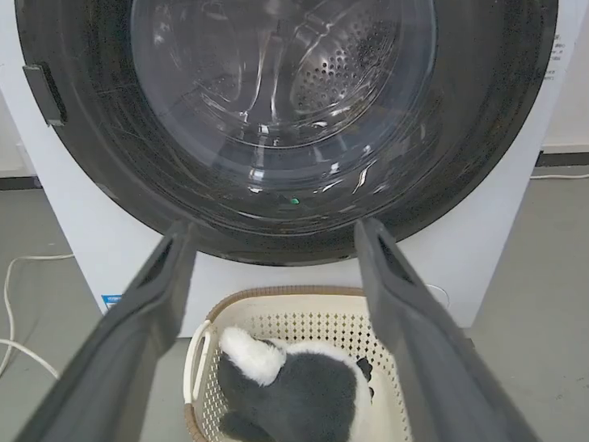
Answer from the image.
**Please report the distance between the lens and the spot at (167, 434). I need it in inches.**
22.5 in

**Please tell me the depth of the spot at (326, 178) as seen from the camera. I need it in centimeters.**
47.9 cm

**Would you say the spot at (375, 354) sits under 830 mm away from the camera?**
yes

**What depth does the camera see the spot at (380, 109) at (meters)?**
0.454 m

